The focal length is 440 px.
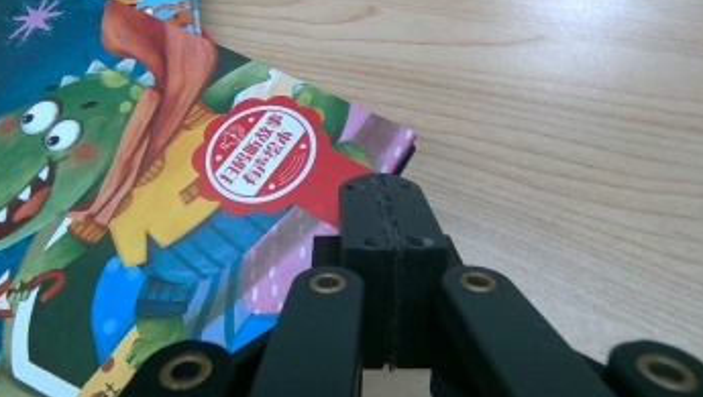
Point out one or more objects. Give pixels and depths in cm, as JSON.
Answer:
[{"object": "dinosaur-cover book", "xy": [113, 194], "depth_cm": 10.7}]

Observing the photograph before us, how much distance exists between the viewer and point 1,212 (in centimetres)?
10.6

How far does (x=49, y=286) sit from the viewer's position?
95mm

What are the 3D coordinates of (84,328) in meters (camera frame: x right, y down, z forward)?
(-0.055, 0.027, 0.090)

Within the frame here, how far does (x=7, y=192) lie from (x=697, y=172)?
7.50 inches

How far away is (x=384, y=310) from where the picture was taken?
0.251 ft

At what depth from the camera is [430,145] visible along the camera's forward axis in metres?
0.147

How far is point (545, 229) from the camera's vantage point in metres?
0.130

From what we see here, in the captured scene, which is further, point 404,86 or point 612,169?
point 404,86

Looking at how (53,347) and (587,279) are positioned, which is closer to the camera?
(53,347)

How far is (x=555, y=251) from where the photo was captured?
0.126 metres

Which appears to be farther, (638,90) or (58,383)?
(638,90)

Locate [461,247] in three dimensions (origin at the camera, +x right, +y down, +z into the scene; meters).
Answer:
(0.032, 0.014, 0.130)

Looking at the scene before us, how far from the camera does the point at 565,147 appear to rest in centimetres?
14.0

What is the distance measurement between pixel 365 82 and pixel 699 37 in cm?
11.5

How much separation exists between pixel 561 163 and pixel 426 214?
2.94 inches

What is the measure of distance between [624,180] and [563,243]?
0.028 meters

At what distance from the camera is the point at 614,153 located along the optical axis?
0.137 m
